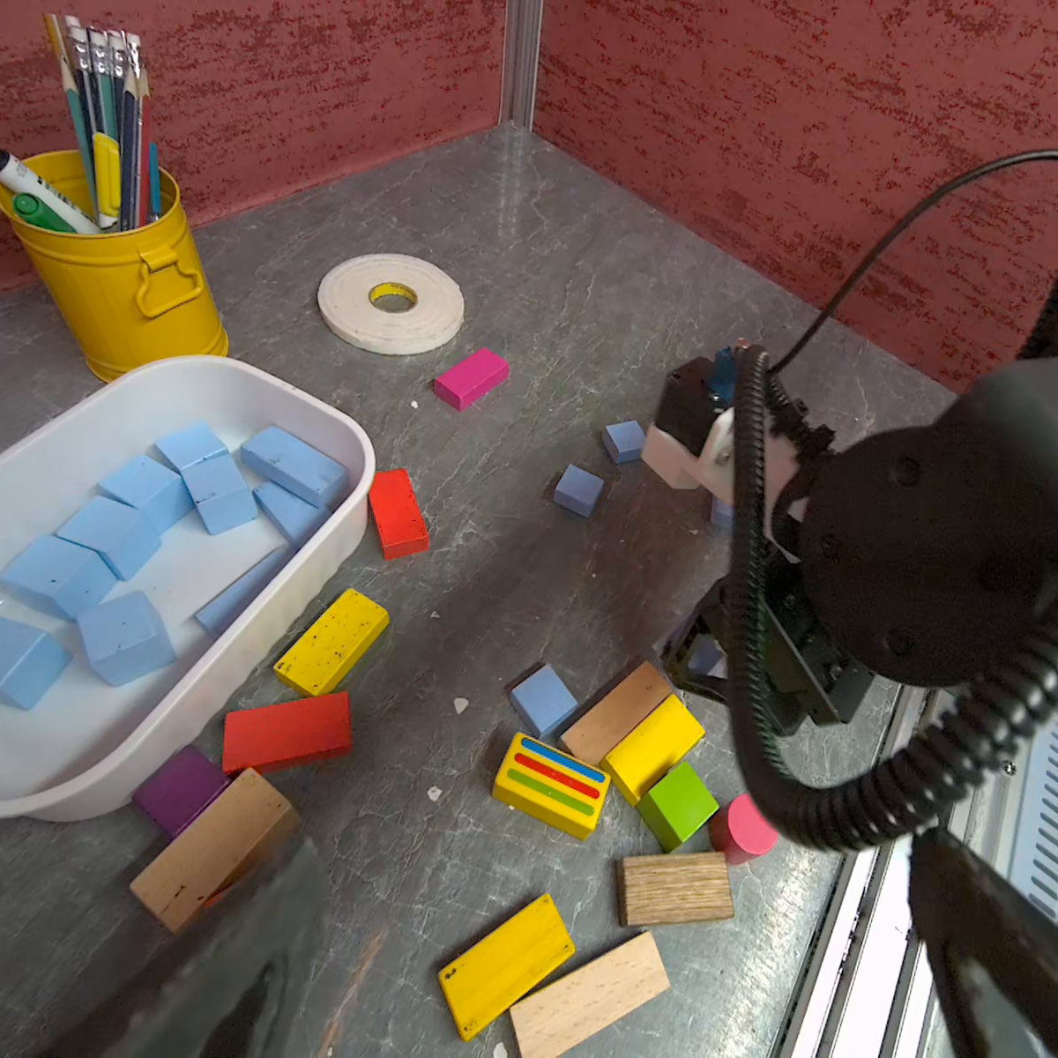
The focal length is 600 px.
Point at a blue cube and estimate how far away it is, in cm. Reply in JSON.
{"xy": [8, 663], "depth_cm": 29.0}
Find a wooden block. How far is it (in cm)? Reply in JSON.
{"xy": [249, 821], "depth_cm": 27.8}
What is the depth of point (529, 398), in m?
0.52
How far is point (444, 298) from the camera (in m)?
0.55
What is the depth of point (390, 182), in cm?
65.4
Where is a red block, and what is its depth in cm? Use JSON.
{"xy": [296, 733], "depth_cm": 31.7}
